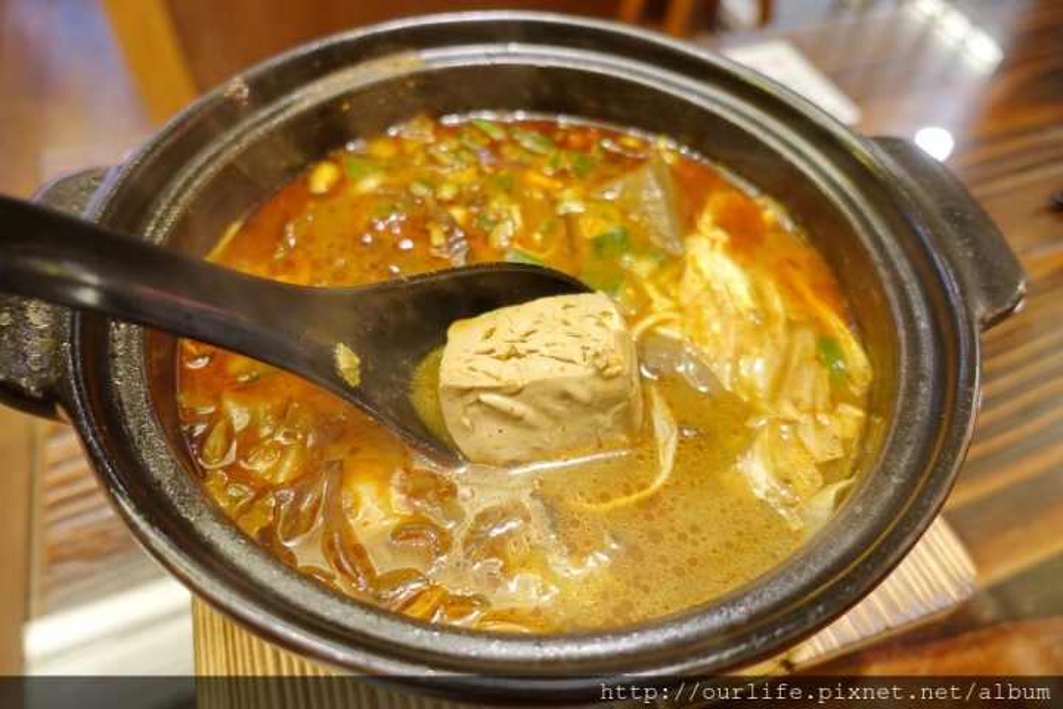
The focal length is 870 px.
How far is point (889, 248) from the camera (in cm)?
20.8
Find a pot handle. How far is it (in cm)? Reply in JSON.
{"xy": [955, 229], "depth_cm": 20.4}
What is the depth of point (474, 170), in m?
0.256
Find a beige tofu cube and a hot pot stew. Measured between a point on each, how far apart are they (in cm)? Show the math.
Beige tofu cube: at (541, 380), depth ≈ 18.3 cm
Hot pot stew: at (573, 510), depth ≈ 19.0 cm
Gap across the image ≈ 2.9 cm
Depth gap = 19.0 − 18.3 = 0.7 cm
Distance = √(gap across the image² + depth gap²) = √(2.9² + 0.7²) = 3.0 cm
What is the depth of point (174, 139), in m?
0.207
